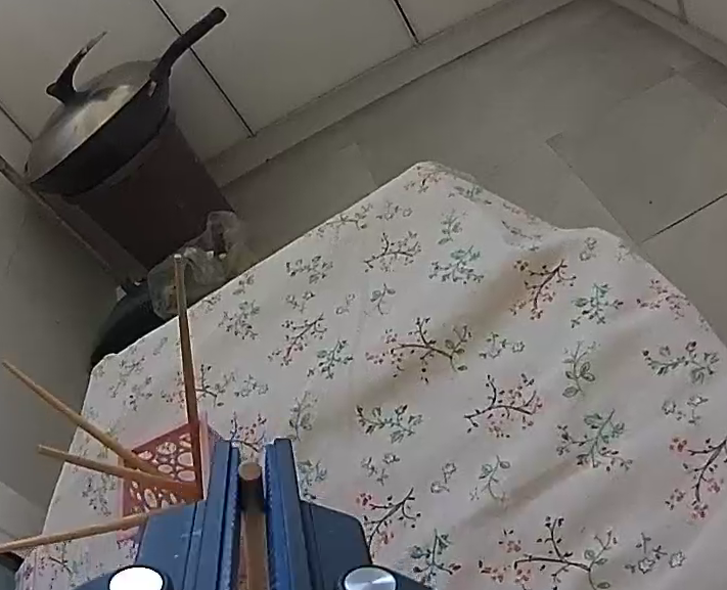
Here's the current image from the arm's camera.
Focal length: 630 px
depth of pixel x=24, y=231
1041 millimeters
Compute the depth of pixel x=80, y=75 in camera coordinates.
1121 millimeters
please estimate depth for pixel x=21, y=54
1066 millimeters
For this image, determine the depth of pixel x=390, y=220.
614 millimeters
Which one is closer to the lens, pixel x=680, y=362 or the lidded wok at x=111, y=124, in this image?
pixel x=680, y=362
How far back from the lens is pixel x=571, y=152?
987 millimeters
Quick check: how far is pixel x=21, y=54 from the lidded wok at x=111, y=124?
383 millimeters
